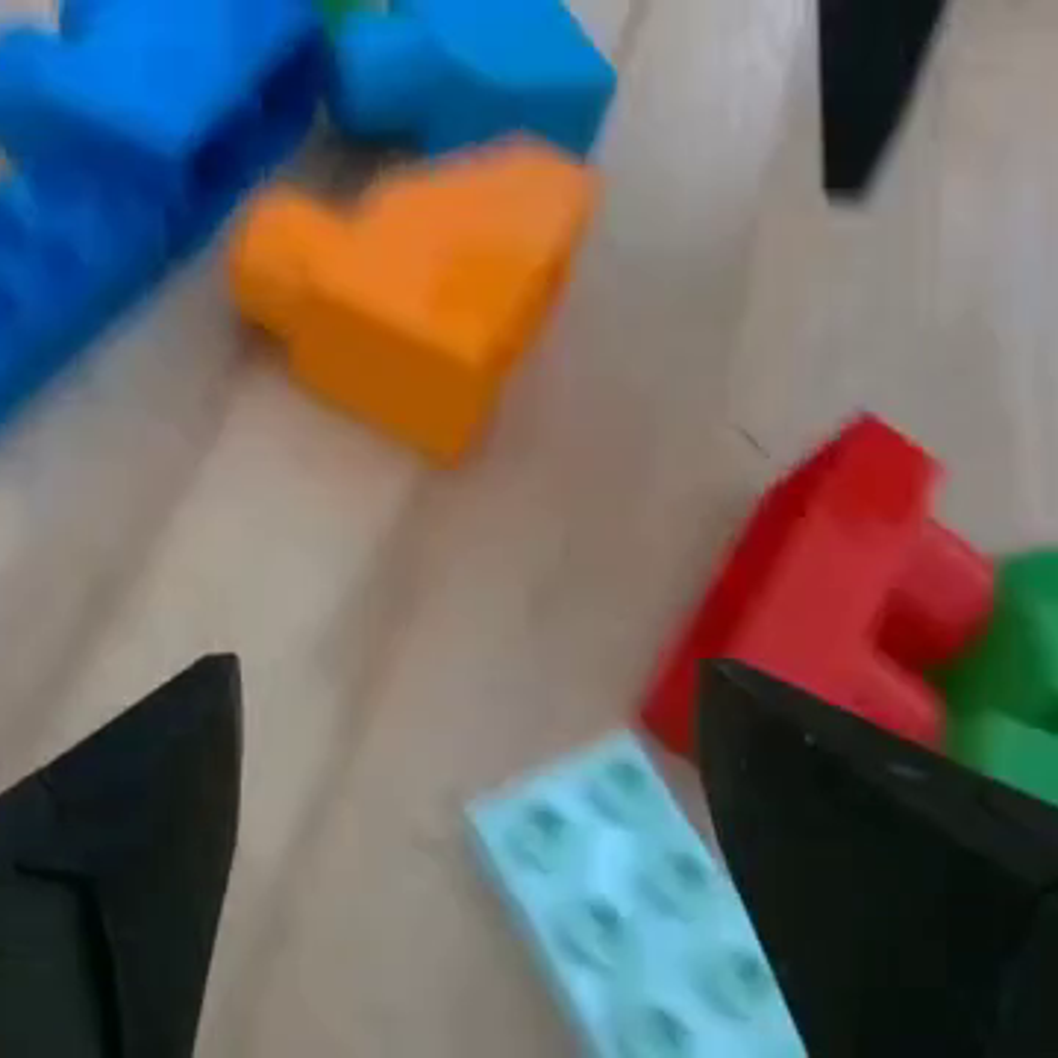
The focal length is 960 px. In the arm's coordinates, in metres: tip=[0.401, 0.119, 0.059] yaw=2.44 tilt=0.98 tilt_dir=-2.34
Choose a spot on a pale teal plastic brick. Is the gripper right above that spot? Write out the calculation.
Pale teal plastic brick: pixel (621, 894)
Spot straight below the gripper: (417, 849)
Offset right in the picture ≈ 0.031 m
Offset up in the picture ≈ -0.008 m
Picture right, in the arm's axes = (cos(yaw), sin(yaw)) = (cos(2.44), sin(2.44)) = (-0.764, 0.645)
Picture up, in the arm's axes = (-sin(yaw), cos(yaw)) = (-0.645, -0.764)
Move = offset right * picture right + offset up * picture up = 0.031 * (-0.764, 0.645) + (-0.008) * (-0.645, -0.764) = (-0.019, 0.026) m
Goal = tip + move = (0.401, 0.119) + (-0.019, 0.026) = (0.382, 0.145) m
Length of the move = sqrt((-0.019)^2 + 0.026^2) = 0.032 m
Lined up (within 0.02 m)? 0.032 >= 0.02, so no
